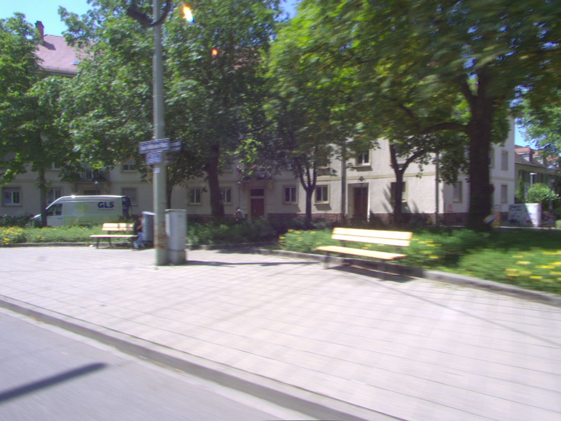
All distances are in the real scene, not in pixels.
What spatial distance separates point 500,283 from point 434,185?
73.1 ft

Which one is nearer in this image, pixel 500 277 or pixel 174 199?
pixel 500 277

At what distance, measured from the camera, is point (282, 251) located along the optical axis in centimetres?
963

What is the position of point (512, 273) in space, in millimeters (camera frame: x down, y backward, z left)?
(918, -4961, -3489)

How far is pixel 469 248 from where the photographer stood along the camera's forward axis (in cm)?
733

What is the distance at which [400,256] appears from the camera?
248 inches

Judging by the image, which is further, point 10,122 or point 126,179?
point 126,179

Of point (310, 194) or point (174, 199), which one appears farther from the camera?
point (174, 199)

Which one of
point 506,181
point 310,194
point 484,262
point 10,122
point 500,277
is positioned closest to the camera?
point 500,277

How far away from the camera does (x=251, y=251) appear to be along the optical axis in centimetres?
1113

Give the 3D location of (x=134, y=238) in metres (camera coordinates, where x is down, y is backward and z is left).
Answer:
(0.91, -11.93, 4.92)

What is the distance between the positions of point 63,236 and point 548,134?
41937 millimetres

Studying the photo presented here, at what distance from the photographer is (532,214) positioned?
24.5m

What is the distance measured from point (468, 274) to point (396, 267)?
1.36 meters

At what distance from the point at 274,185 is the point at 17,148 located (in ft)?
63.0

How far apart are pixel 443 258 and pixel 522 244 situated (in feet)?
5.98

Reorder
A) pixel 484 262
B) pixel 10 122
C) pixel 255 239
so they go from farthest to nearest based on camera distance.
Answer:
pixel 10 122, pixel 255 239, pixel 484 262

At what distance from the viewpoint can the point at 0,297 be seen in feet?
20.9

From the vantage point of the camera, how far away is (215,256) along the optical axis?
9.95m

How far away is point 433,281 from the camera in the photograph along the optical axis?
603 cm

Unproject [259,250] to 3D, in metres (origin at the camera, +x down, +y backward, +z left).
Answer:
(1.12, -10.11, 0.60)

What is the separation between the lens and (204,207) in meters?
33.6

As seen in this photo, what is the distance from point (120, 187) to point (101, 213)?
11.8 meters
